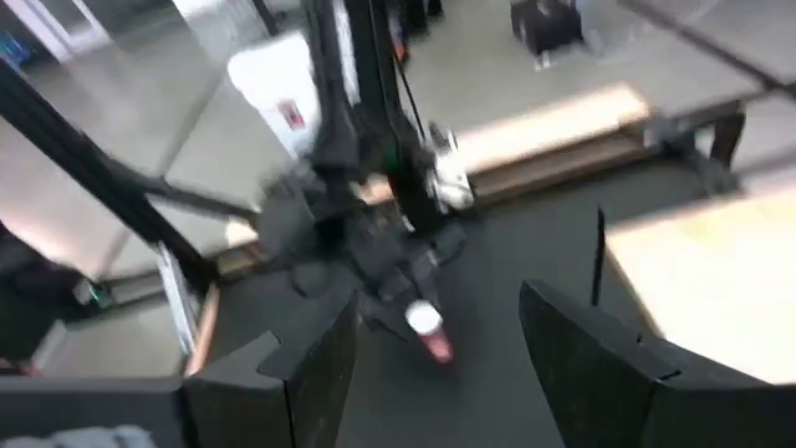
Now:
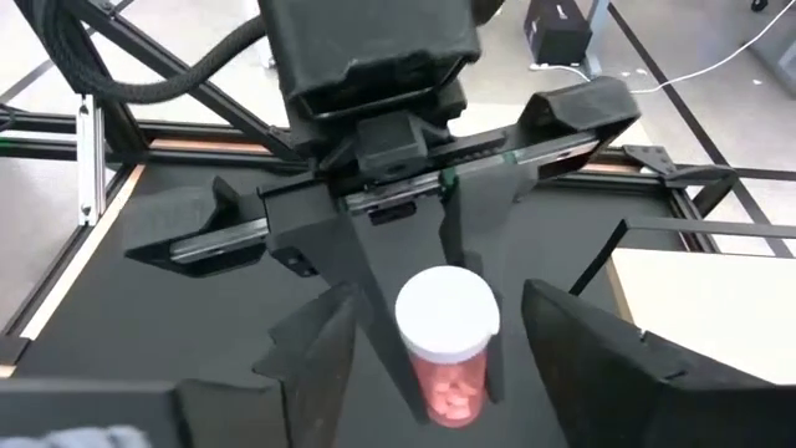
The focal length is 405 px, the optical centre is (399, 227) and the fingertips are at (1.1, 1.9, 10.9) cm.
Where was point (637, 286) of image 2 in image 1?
[641, 271]
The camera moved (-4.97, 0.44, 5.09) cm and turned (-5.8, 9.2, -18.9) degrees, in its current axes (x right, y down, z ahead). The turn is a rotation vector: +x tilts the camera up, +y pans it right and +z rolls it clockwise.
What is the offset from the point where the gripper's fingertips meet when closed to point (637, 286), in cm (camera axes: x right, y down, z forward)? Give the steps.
In image 1: (641, 271)
Lens distortion: small
Without the rotation = (641, 271) rotated by (5.8, -9.2, 18.9) degrees = (540, 288)
Disparity in x = 540 − 637 = -97 px
Pixels from centre = 540 − 399 = 141 px
Depth = (focal length × move right − pixels from centre × move ahead) ÷ disparity = (405 × (-4.97) − 141 × 5.09) ÷ (-97) = (-2012.85 − 717.69) ÷ (-97) = -2730.54 ÷ (-97) = 28.1 cm
Right of the camera ≈ 16.7 cm
Down from the camera ≈ 4.2 cm
Offset = (right, down, depth) − fingertips = (16.7, 4.2, 28.1) − (1.1, 1.9, 10.9) = (15.6, 2.3, 17.2) cm
Between the fingers? no
